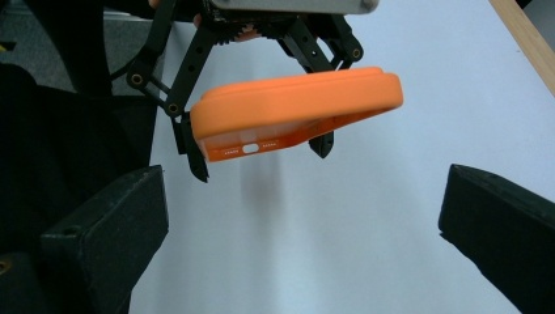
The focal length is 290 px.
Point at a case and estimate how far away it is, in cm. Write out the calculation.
Location: (295, 111)
Edges: (191, 129), (401, 89)
Apparent span = sqrt((401 - 191)^2 + (129 - 89)^2) = 214 px
Physical span: about 6.9 cm
Depth = focal length * physical span / apparent span = 290 * 6.9 / 214 = 9.4 cm
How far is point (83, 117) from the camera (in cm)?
33.0
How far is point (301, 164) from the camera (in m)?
0.277
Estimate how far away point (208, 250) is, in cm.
22.7
